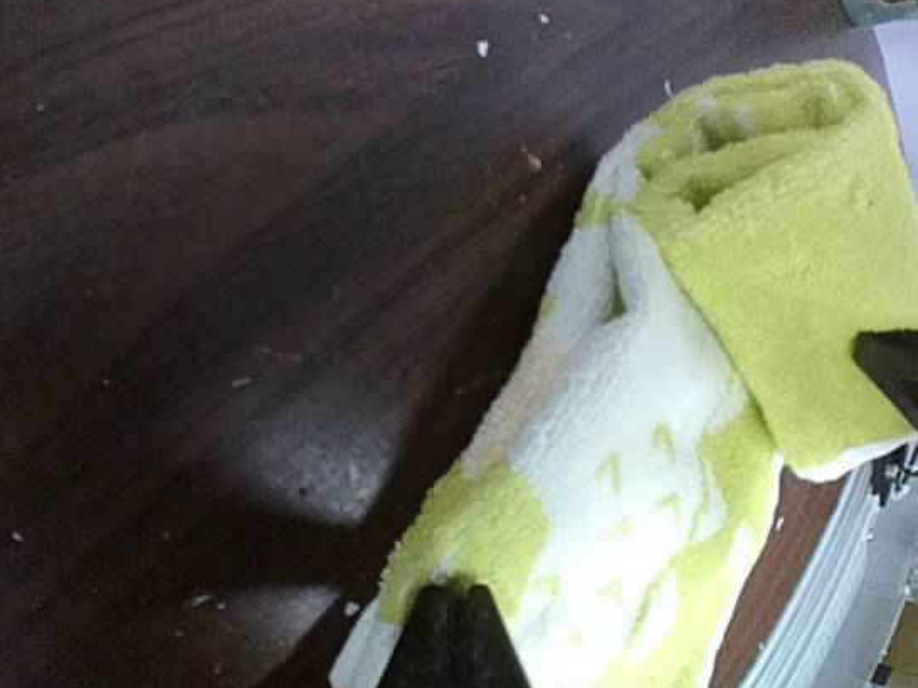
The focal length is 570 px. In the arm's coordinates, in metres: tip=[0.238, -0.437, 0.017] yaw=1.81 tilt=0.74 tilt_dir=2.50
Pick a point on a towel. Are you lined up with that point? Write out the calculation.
Towel: at (745, 236)
Where the gripper would land if it went straight down: (428, 593)
Error right in the image ≈ 0.046 m
Error up in the image ≈ 0.068 m
Image right, in the arm's axes = (cos(yaw), sin(yaw)) = (cos(1.81), sin(1.81)) = (-0.237, 0.972)
Image up, in the arm's axes = (-sin(yaw), cos(yaw)) = (-0.972, -0.237)
Move = error right * image right + error up * image up = 0.046 * (-0.237, 0.972) + 0.068 * (-0.972, -0.237) = (-0.077, 0.029) m
Goal = tip + move = (0.238, -0.437) + (-0.077, 0.029) = (0.161, -0.408) m
Length of the move = sqrt((-0.077)^2 + 0.029^2) = 0.082 m
Lined up (within 0.02 m)? 0.082 >= 0.02, so no
